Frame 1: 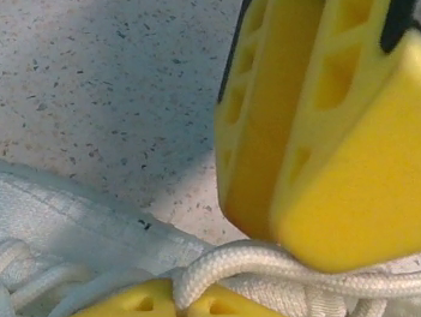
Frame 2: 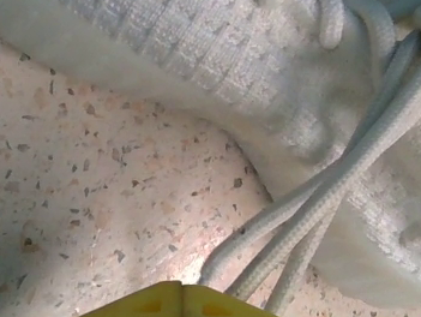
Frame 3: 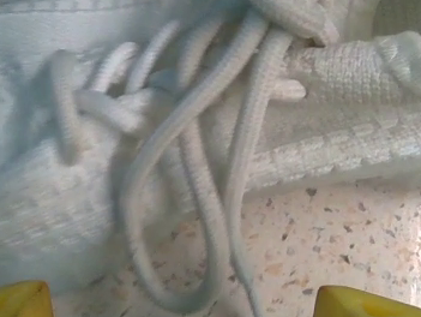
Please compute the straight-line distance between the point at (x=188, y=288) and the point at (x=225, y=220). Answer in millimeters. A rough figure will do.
52 mm
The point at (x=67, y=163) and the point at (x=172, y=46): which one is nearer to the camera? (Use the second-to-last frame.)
The point at (x=172, y=46)
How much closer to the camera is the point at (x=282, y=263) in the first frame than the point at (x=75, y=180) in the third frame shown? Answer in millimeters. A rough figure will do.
25 mm
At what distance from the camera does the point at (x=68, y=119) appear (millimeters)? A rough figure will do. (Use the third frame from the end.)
194 mm
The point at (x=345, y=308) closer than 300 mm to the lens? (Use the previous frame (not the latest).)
Yes
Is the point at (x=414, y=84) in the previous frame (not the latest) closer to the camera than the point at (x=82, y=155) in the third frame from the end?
Yes
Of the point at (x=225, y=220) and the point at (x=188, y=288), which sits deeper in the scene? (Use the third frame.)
The point at (x=188, y=288)
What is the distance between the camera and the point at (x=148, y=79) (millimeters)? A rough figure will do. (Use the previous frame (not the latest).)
108 mm
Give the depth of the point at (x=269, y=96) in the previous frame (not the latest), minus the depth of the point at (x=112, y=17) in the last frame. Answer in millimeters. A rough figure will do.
-24 mm
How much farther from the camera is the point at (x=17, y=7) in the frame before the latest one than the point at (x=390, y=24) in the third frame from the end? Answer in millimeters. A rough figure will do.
33 mm
